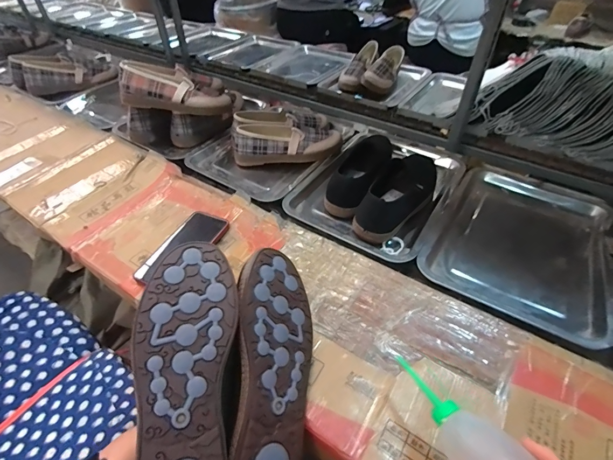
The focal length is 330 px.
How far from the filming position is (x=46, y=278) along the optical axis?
110.5 centimetres

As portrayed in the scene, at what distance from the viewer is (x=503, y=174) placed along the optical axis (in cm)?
73.2

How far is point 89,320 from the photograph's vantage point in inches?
42.09

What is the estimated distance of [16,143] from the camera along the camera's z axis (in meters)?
0.89

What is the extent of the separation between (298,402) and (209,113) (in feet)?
2.25

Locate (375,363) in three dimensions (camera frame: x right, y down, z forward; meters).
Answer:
(0.090, 0.174, 0.432)

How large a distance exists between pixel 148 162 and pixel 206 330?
550mm

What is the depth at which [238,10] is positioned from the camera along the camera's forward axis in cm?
204.9

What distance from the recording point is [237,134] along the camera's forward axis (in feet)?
2.43

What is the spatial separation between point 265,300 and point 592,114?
0.81 m

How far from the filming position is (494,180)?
0.72 m

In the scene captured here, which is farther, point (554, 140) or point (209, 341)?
point (554, 140)

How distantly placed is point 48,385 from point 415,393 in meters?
0.55

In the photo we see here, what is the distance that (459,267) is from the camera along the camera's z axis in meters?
0.55

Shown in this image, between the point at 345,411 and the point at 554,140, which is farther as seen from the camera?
the point at 554,140

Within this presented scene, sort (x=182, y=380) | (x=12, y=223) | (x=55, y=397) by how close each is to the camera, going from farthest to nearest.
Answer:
(x=12, y=223), (x=55, y=397), (x=182, y=380)

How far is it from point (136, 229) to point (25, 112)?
72.1cm

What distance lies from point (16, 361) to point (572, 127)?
1164 mm

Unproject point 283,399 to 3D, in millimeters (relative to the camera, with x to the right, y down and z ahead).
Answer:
(-25, 186, 363)

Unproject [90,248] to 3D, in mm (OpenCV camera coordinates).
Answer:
(-383, 32, 587)

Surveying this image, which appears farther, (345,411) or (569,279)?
(569,279)

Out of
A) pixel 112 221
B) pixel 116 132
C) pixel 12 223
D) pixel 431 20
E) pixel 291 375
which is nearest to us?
pixel 291 375

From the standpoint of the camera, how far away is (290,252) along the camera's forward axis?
570 mm
